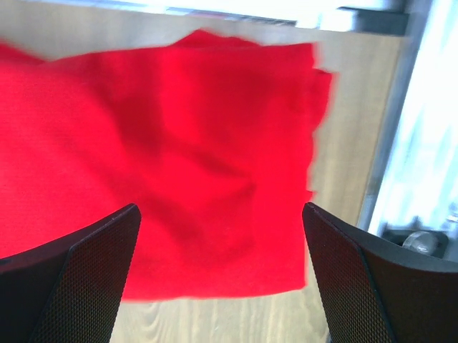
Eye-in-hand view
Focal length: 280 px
the red cloth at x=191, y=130 depth along approach from the fingertips: 7.8 centimetres
lateral move to align with the red cloth: 2.3 centimetres to the left
